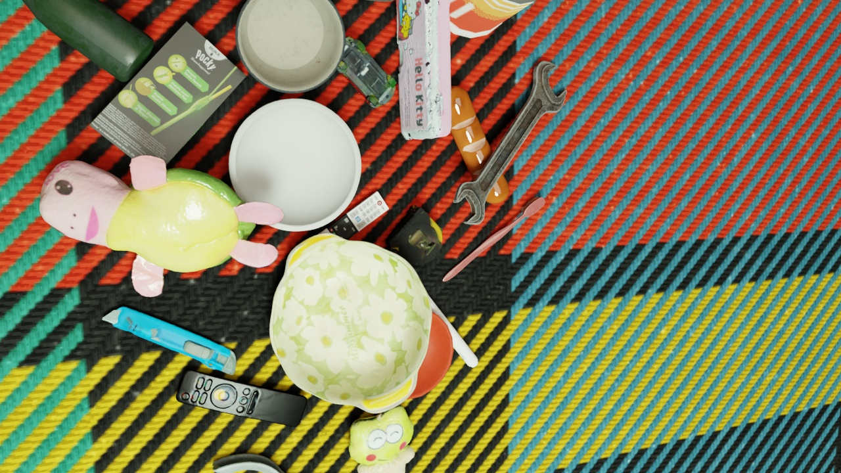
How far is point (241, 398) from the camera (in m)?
0.717
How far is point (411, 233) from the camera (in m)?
0.757
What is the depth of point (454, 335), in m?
0.814
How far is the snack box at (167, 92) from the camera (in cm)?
65.0
